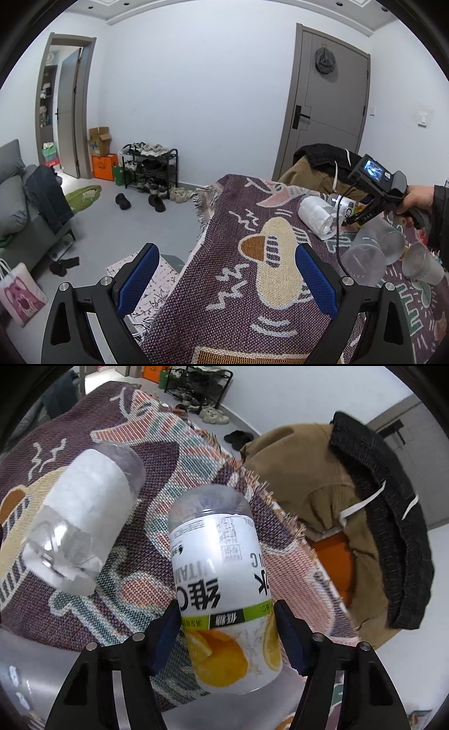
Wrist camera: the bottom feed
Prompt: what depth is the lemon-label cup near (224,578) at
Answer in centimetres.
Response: Approx. 9.2 centimetres

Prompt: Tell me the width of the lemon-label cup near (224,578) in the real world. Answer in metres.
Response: Approx. 0.057 metres

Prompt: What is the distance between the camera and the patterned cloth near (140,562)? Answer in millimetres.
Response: Approx. 131 millimetres

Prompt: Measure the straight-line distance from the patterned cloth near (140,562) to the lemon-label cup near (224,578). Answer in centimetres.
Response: Approx. 8.1 centimetres

